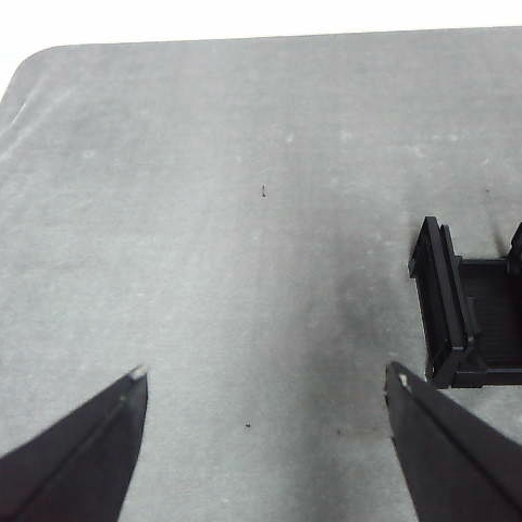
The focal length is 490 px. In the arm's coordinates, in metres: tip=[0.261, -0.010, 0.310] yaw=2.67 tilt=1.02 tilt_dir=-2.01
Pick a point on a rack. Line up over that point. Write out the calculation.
Rack: at (500, 326)
Going straight down, the gripper lands: below the image
Gap right in the image ~ 0.182 m
Gap up in the image ~ 0.167 m
Image right, in the arm's axes = (cos(yaw), sin(yaw)) = (cos(2.67), sin(2.67)) = (-0.891, 0.454)
Image up, in the arm's axes = (-sin(yaw), cos(yaw)) = (-0.454, -0.891)
Move = gap right * image right + gap up * image up = 0.182 * (-0.891, 0.454) + 0.167 * (-0.454, -0.891) = (-0.238, -0.066) m
New position = tip + move = (0.261, -0.010) + (-0.238, -0.066) = (0.023, -0.076) m
Distance to move = sqrt((-0.238)**2 + (-0.066)**2) = 0.247 m
Already lined up (within 0.02 m)? 0.247 >= 0.02, so no
